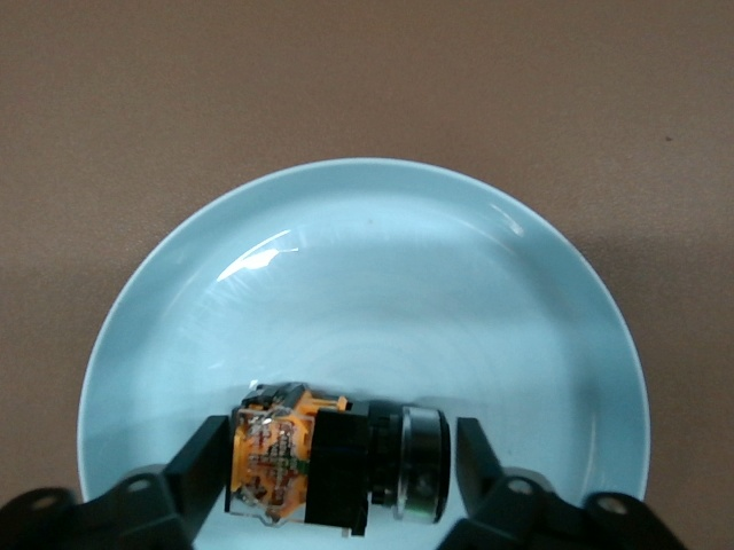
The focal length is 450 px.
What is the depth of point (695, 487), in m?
0.17
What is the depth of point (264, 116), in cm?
15.8
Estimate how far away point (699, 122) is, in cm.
16.2
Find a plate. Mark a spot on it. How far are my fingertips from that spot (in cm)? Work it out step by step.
Where the fingertips would meet: at (342, 447), depth ≈ 16.4 cm
Plate: at (362, 277), depth ≈ 15.3 cm
Forward = object depth − fingertip depth = 15.3 − 16.4 = -1.1 cm
Right of the fingertips ≈ 0.8 cm
Down from the fingertips ≈ -6.3 cm
Straight-line distance = √(forward² + right² + down²) = √((-1.1)² + 0.8² + (-6.3)²) = 6.4 cm
